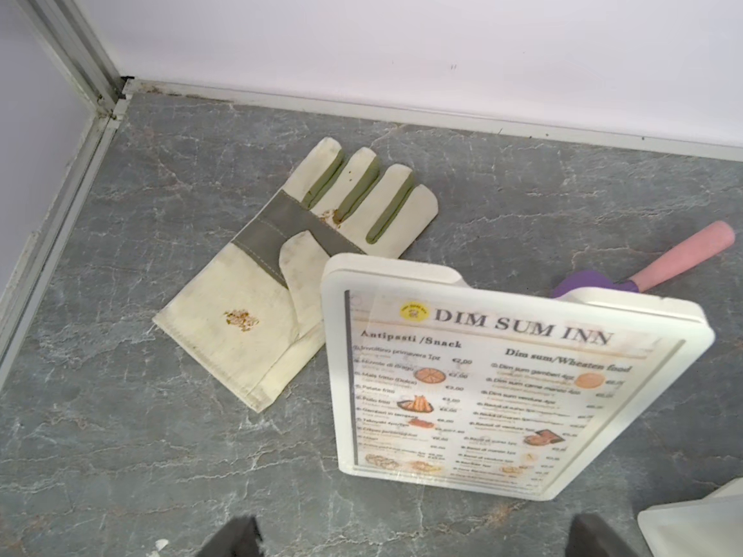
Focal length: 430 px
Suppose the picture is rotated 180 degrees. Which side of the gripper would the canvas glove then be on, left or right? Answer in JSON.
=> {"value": "right"}
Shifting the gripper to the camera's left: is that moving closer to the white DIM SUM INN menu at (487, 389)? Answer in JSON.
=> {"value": "no"}
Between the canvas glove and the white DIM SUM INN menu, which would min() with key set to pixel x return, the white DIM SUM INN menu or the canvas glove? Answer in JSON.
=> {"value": "the canvas glove"}
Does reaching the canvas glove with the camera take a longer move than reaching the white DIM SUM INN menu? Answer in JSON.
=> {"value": "yes"}
